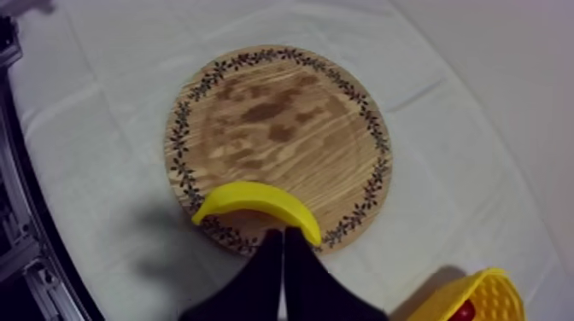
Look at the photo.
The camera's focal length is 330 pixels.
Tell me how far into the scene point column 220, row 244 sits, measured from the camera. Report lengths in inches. 14.7 in
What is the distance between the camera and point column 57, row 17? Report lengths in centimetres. 40.0 cm
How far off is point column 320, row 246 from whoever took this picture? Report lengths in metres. 0.392 m
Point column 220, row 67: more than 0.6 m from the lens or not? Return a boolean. False
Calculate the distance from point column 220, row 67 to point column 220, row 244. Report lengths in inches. 9.3 in
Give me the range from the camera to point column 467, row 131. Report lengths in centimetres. 52.3 cm
